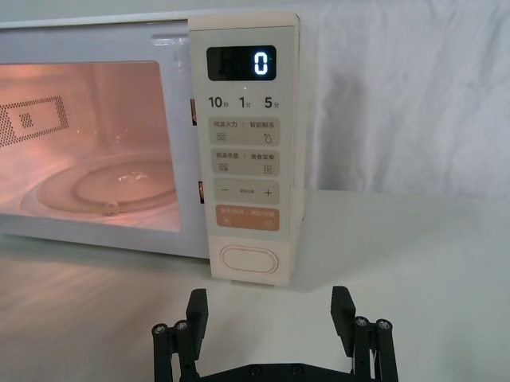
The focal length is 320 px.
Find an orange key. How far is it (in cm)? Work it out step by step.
Pixel: (248, 217)
Edges: (216, 215), (280, 220)
Apparent size = √((280 - 216)² + (220 - 215)²) = 64 px
True size ≈ 5.9 cm
Distance from the camera = focal length · true size / apparent size = 320 · 5.9 / 64 = 29.5 cm
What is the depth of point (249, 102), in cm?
24.3
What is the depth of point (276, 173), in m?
0.263
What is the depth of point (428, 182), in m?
0.602
